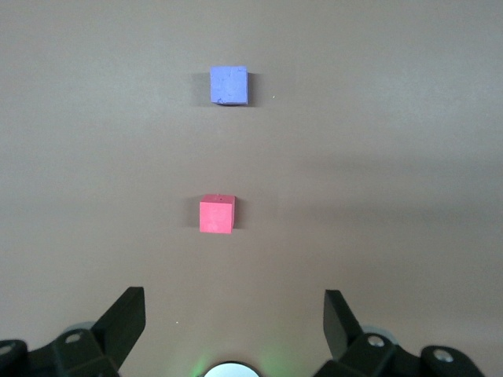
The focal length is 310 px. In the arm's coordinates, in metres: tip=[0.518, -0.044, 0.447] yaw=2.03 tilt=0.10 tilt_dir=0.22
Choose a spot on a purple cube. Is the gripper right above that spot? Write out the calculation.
Purple cube: pixel (229, 85)
Where the gripper would land: (254, 181)
Offset right in the picture ~ -0.037 m
Offset up in the picture ~ 0.175 m
Picture right, in the arm's axes = (cos(yaw), sin(yaw)) = (cos(2.03), sin(2.03)) = (-0.443, 0.896)
Picture up, in the arm's axes = (-sin(yaw), cos(yaw)) = (-0.896, -0.443)
Move = offset right * picture right + offset up * picture up = -0.037 * (-0.443, 0.896) + 0.175 * (-0.896, -0.443) = (-0.140, -0.111) m
New position = tip + move = (0.518, -0.044) + (-0.140, -0.111) = (0.378, -0.155) m
Length of the move = sqrt((-0.140)**2 + (-0.111)**2) = 0.179 m
Lined up (within 0.02 m)? 0.179 >= 0.02, so no
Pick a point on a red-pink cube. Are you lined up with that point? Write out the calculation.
Red-pink cube: pixel (217, 214)
Where the gripper would land: (254, 181)
Offset right in the picture ~ -0.067 m
Offset up in the picture ~ -0.053 m
Picture right, in the arm's axes = (cos(yaw), sin(yaw)) = (cos(2.03), sin(2.03)) = (-0.443, 0.896)
Picture up, in the arm's axes = (-sin(yaw), cos(yaw)) = (-0.896, -0.443)
Move = offset right * picture right + offset up * picture up = -0.067 * (-0.443, 0.896) + (-0.053) * (-0.896, -0.443) = (0.077, -0.037) m
New position = tip + move = (0.518, -0.044) + (0.077, -0.037) = (0.595, -0.081) m
Length of the move = sqrt(0.077**2 + (-0.037)**2) = 0.085 m
Lined up (within 0.02 m)? 0.085 >= 0.02, so no
